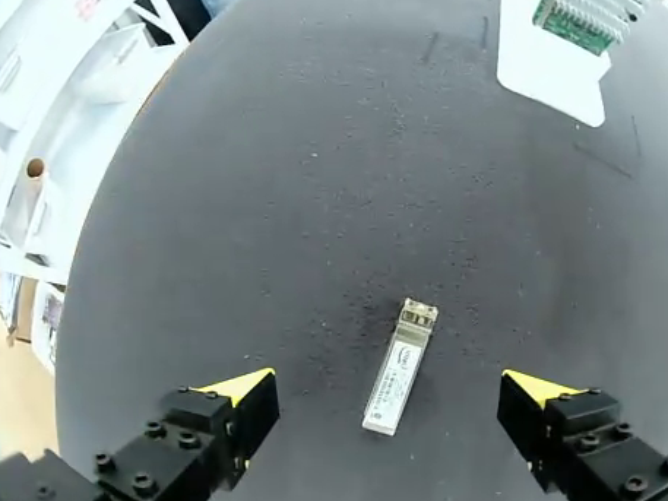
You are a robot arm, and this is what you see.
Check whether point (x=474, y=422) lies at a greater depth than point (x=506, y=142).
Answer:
No.
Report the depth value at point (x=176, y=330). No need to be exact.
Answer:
Approx. 5 in.
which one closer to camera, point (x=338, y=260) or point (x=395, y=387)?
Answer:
Point (x=395, y=387).
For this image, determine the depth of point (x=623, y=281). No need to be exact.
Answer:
Approx. 4 in.
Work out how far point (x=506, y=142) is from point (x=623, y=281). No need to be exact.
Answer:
Approx. 4 in.
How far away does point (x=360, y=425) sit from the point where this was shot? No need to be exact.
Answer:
Approx. 5 in.
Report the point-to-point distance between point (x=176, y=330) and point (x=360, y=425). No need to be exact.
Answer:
Approx. 4 in.
